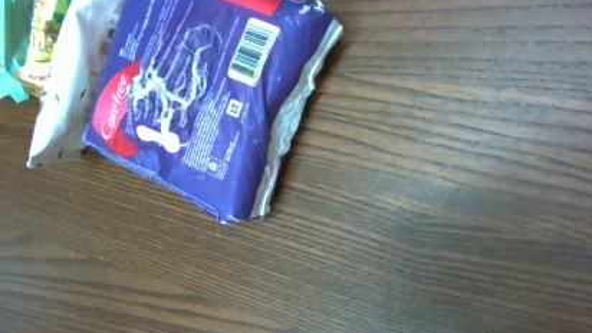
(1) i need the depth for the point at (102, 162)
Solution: 35.4 centimeters.
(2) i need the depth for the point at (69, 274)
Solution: 36.8 centimeters.
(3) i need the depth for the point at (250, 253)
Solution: 30.8 centimeters.
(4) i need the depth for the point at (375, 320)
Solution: 27.8 centimeters.
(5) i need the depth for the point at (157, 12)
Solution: 26.7 centimeters.
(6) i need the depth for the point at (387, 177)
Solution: 27.7 centimeters.
